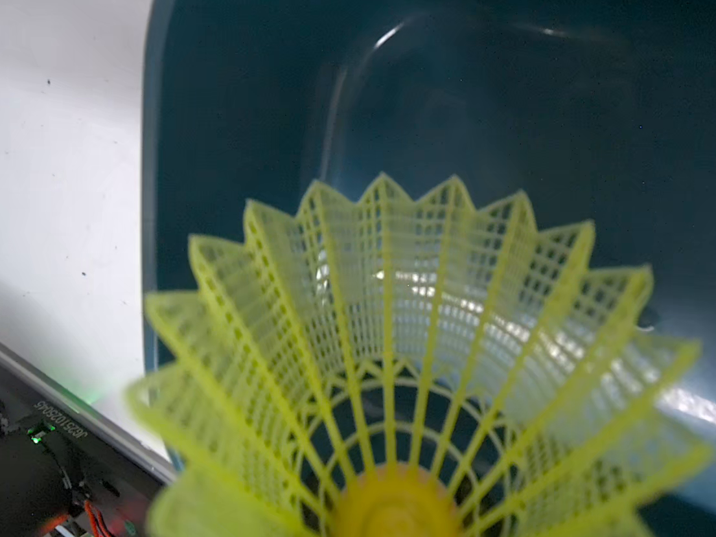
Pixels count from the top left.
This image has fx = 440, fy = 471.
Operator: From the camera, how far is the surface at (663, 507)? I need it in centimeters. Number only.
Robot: 13.2
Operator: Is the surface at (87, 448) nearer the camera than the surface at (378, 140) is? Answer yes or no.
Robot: no
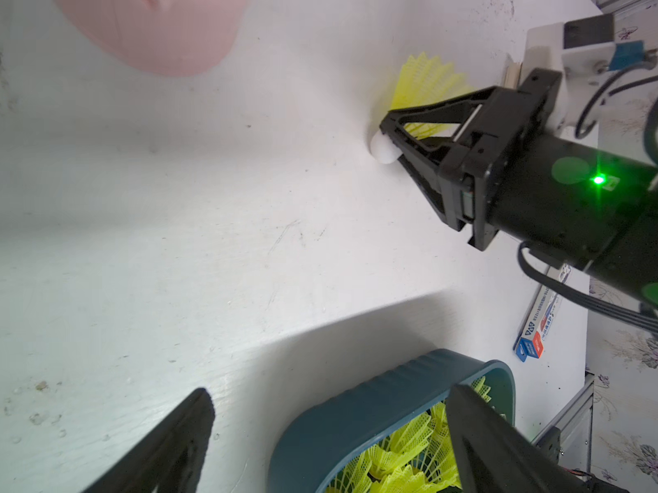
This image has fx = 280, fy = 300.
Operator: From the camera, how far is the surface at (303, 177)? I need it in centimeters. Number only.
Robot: 20.0
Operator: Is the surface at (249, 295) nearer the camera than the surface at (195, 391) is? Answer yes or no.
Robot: no
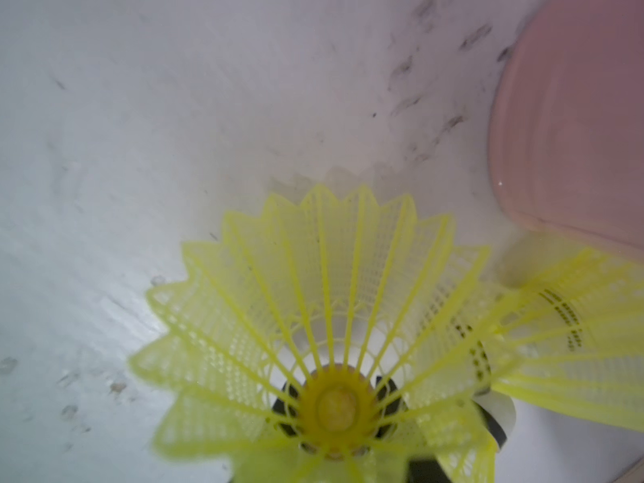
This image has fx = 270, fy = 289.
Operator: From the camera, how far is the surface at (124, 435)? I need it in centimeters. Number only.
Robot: 9.9
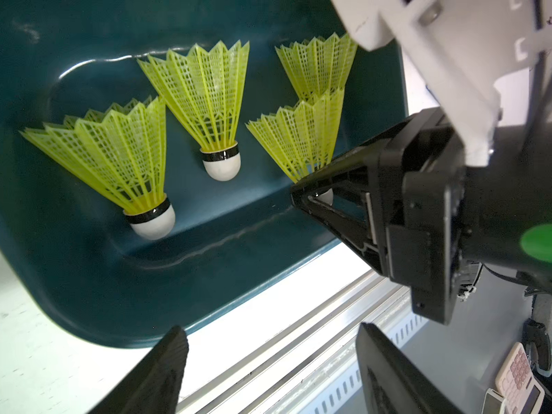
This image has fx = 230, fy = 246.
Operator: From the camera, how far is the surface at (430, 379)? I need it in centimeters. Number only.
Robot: 38.1
